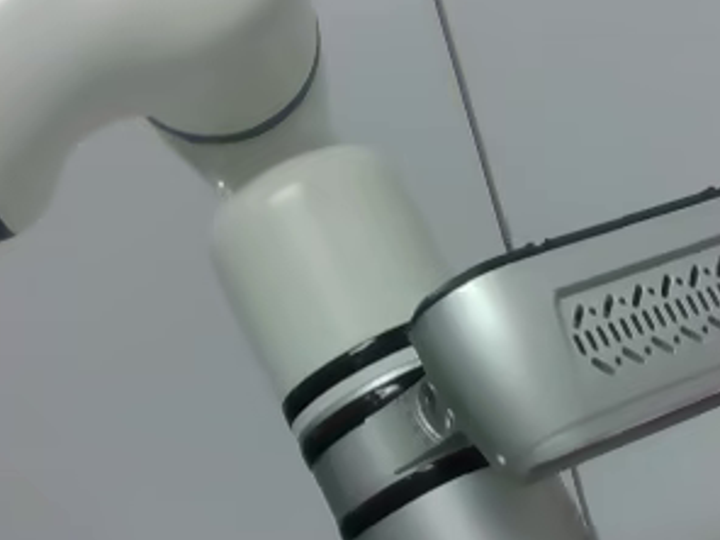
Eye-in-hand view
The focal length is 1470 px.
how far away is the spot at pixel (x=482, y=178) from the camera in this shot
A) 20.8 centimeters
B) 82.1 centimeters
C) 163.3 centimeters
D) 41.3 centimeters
B

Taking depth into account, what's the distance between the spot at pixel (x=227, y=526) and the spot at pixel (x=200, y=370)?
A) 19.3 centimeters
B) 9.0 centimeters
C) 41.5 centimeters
B

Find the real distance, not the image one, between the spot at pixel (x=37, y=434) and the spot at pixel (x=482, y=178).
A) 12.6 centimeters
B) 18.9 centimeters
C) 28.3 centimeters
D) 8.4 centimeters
C

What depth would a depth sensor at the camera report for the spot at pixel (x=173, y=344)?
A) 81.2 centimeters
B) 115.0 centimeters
A

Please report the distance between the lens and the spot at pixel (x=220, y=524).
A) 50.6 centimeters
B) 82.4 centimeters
B

